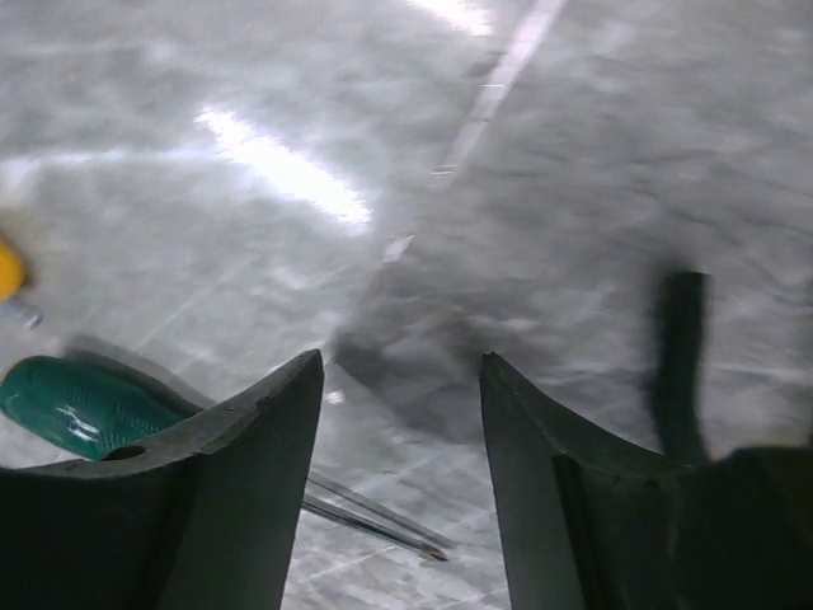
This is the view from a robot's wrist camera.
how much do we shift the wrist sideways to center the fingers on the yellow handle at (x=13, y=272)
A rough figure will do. 127 millimeters left
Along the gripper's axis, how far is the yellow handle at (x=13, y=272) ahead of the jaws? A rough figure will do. 29 millimeters
